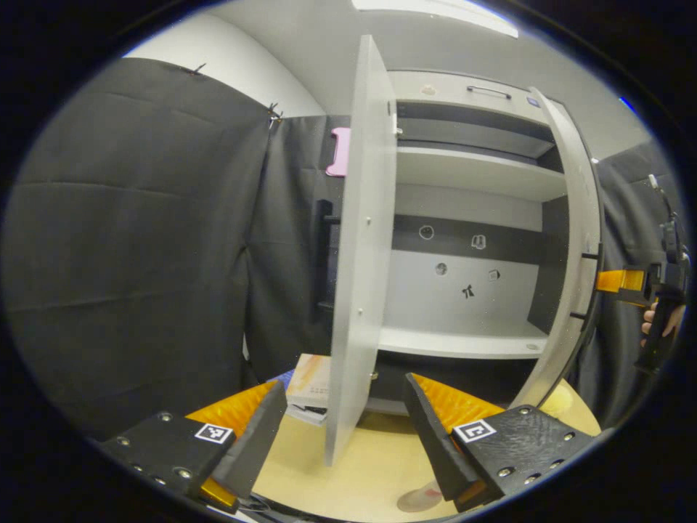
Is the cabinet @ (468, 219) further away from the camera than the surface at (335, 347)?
Yes.
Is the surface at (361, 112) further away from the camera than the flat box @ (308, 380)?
No.
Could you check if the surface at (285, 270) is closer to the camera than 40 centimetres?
No.
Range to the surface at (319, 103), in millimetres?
Its depth is about 2009 millimetres.
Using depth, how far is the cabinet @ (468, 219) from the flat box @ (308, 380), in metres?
That's roughly 0.772 metres.
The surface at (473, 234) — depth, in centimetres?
I'd estimate 65.7 centimetres.
